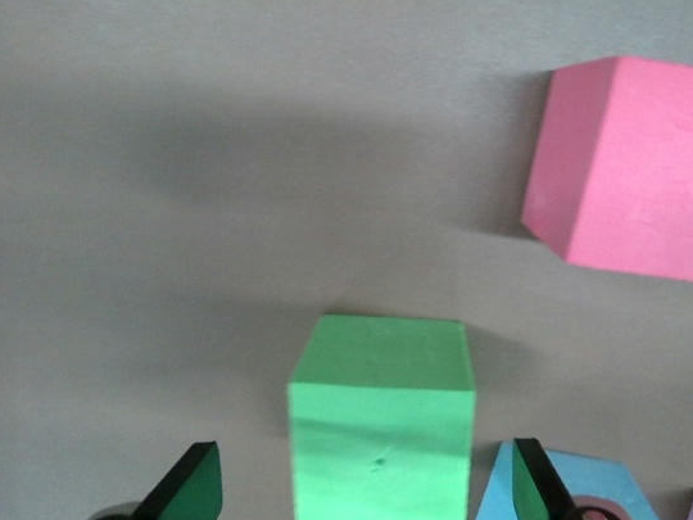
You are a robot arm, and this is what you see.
**Question:** Sideways distance, fingertips to the red-pink cube seen at (669, 163)? A rough figure will do.
**Answer:** Right 9 cm

**Question:** Estimate the sideways and vertical offset of the green block seen at (380, 388) from the gripper's line of sight. A rough figure will do.
**Answer:** Right 0 cm, up 2 cm

**Question:** Give me the range from the camera to the green block seen at (380, 388). A rough figure will do.
**Answer:** 17 cm

**Question:** In the eye-in-hand camera, how far vertically is the red-pink cube seen at (669, 163) from the gripper's approach line? A rough figure will do.
**Answer:** Up 9 cm

